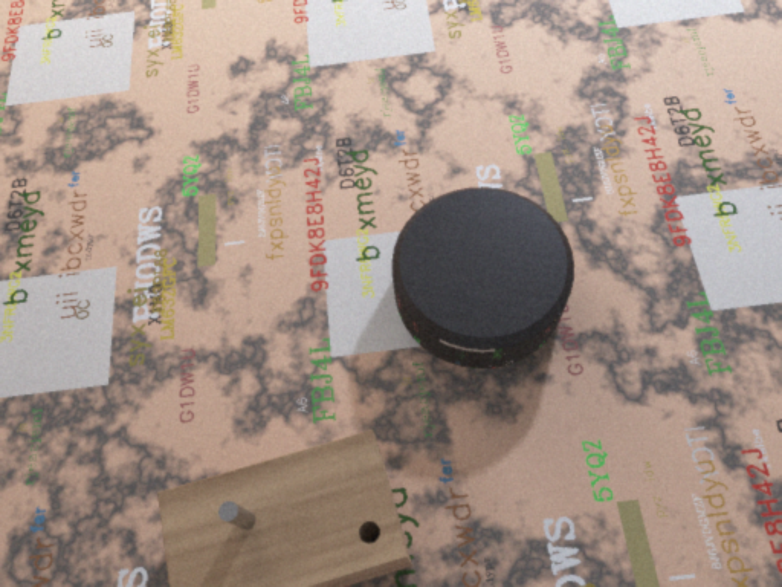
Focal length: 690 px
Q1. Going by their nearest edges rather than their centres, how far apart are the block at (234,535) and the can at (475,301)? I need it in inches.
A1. 2

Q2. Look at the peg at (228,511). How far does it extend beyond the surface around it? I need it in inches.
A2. 1

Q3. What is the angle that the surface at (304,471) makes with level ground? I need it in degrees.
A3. 0

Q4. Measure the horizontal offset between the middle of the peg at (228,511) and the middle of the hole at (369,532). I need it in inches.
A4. 2

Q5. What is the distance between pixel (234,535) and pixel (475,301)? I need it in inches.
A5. 6

